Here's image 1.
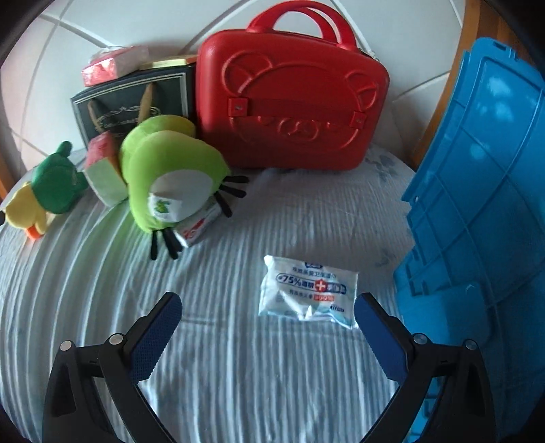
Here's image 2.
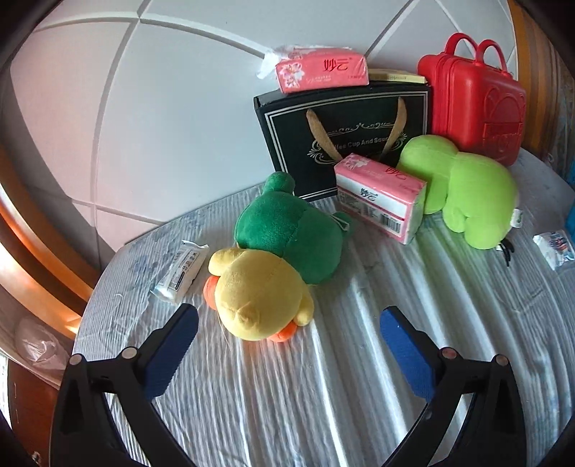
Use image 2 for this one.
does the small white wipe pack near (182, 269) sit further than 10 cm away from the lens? Yep
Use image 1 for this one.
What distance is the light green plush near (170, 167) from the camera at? About 18.9 cm
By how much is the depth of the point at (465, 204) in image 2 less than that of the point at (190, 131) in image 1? 6.1 cm
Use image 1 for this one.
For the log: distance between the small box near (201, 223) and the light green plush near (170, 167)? About 8.7 cm
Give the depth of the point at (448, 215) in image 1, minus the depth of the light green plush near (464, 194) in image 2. -8.8 cm
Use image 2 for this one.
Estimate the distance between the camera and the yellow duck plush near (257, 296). About 17.3 cm
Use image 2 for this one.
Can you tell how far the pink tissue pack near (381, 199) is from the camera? About 24.2 cm
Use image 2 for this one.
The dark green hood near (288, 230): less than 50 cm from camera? Yep
